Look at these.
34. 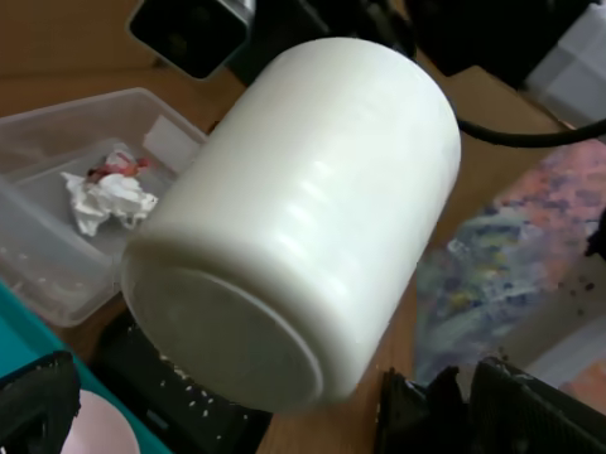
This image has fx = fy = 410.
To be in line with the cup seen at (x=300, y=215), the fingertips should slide 0.6 centimetres to the right.
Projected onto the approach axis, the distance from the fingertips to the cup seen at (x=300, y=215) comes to 0.6 centimetres.
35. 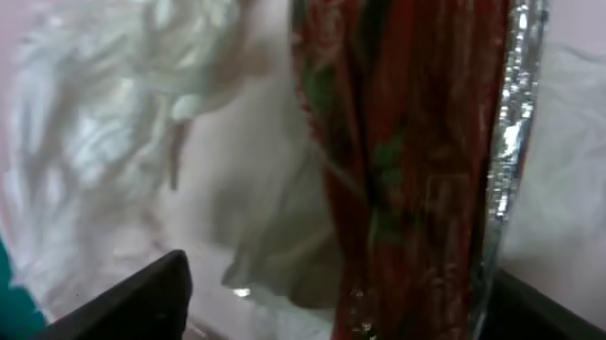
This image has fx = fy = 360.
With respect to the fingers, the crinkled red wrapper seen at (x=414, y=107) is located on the right.
